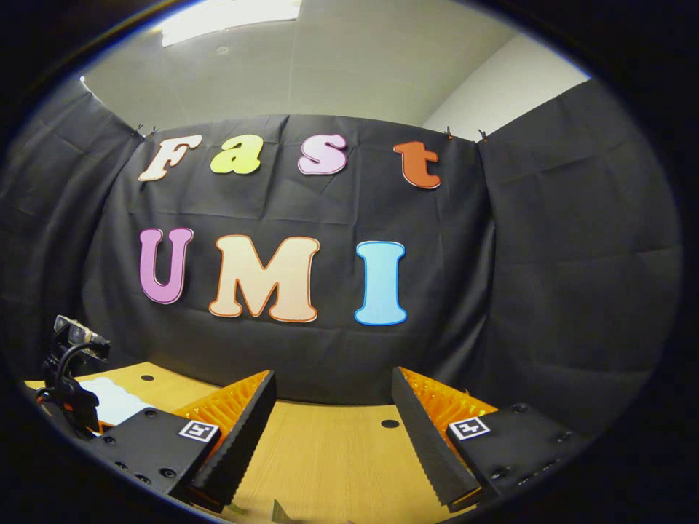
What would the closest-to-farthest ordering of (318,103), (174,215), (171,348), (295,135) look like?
(171,348) < (174,215) < (295,135) < (318,103)

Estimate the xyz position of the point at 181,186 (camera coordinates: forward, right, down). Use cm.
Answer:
(73.6, -68.6, -36.2)

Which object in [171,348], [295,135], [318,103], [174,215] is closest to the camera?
[171,348]

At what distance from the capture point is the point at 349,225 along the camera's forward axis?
808mm

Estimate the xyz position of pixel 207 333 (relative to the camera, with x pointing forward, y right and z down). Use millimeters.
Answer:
(651, -476, 274)

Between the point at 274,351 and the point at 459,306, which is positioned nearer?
the point at 274,351

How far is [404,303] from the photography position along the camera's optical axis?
0.774m

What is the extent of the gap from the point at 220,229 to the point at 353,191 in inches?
19.92

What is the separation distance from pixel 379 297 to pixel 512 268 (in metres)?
0.551

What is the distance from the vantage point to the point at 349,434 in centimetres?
49.9

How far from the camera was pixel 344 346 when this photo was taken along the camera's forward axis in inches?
28.22

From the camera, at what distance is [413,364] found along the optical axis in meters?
0.745

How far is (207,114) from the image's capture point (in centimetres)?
174.9

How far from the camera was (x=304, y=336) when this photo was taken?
2.314 ft

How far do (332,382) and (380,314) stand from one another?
0.313 m

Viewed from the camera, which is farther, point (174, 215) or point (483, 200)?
point (483, 200)

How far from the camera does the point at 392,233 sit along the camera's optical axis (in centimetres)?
82.5

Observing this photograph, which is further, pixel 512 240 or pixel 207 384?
pixel 512 240

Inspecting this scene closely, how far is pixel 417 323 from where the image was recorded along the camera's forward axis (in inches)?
30.07

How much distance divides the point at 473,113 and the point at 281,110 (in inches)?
73.85

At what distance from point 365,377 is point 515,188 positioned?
1021 millimetres

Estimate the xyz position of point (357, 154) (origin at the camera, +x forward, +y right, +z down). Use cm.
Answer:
(86.9, 4.0, -50.1)

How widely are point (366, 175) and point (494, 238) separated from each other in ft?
2.027
